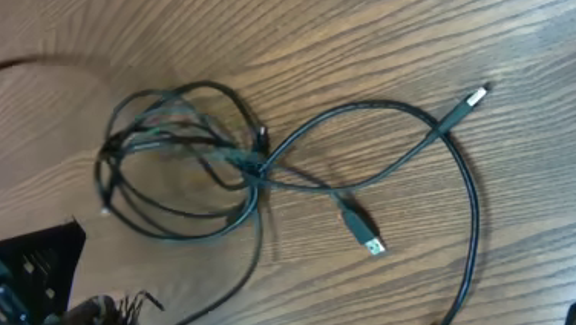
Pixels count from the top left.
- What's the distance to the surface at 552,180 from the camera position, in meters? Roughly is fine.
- 0.27 m
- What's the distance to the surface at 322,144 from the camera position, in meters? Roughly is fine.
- 0.37 m
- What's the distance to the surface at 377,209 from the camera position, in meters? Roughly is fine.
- 0.36 m
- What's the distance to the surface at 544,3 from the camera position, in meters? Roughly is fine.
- 0.25 m
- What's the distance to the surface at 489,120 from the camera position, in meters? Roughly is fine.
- 0.29 m
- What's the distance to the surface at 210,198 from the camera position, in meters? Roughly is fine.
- 0.46 m
